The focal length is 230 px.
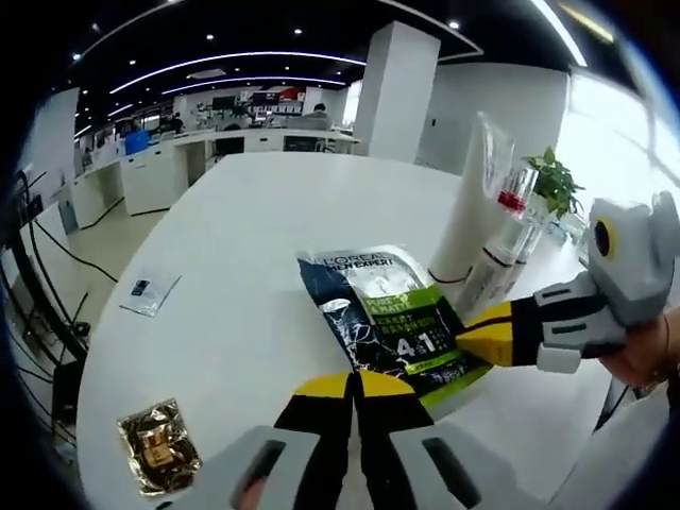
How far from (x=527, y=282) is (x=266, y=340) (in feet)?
1.303

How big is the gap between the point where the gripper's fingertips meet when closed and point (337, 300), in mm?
46

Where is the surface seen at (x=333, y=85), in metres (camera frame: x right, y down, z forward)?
(-0.387, -4.193, 3.870)

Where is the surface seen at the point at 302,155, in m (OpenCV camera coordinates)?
(-0.187, -0.442, 0.788)

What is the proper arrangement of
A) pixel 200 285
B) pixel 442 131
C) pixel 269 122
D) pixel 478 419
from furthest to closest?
pixel 269 122, pixel 442 131, pixel 200 285, pixel 478 419

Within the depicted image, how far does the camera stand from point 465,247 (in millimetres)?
177

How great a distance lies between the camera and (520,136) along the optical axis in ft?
5.259

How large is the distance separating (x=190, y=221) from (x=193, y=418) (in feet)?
0.980

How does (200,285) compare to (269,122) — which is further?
(269,122)

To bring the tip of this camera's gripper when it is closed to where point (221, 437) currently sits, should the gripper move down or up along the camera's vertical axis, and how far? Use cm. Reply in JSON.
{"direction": "down", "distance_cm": 5.4}

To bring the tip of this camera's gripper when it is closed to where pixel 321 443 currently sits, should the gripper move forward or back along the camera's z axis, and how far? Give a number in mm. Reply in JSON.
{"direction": "back", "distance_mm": 73}

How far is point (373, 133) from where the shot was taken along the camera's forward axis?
2.245m

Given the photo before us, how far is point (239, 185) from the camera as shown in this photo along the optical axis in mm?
435

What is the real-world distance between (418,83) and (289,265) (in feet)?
9.493

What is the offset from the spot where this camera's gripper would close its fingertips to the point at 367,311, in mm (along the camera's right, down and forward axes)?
(15, -20, 34)

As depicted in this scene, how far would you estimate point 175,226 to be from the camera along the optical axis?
269 mm

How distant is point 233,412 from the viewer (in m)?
0.108

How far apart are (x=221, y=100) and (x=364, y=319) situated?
5.481 metres

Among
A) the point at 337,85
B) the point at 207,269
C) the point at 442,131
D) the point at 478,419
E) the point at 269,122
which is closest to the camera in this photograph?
the point at 478,419

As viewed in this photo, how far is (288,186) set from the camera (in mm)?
453

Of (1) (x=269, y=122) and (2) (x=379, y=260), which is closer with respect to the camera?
(2) (x=379, y=260)

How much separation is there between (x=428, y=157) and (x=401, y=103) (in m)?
1.139

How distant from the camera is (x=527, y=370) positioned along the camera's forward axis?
15.9cm

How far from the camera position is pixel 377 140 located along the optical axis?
231.8 cm

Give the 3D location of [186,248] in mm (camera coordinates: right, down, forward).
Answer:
(-210, -26, 232)

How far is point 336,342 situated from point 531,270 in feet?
1.350

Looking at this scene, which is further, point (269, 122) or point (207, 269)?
point (269, 122)
